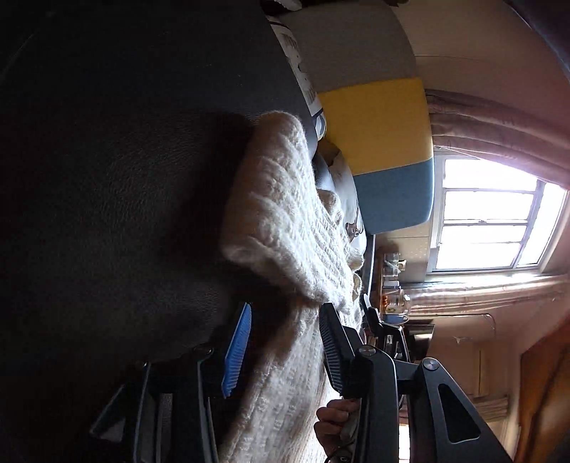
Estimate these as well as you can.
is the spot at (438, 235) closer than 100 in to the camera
yes
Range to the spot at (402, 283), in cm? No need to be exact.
about 174 cm
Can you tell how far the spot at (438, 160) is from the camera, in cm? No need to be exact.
about 98 cm
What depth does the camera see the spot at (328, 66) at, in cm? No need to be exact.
about 58 cm
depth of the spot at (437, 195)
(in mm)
about 1138 mm
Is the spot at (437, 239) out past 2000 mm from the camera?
no
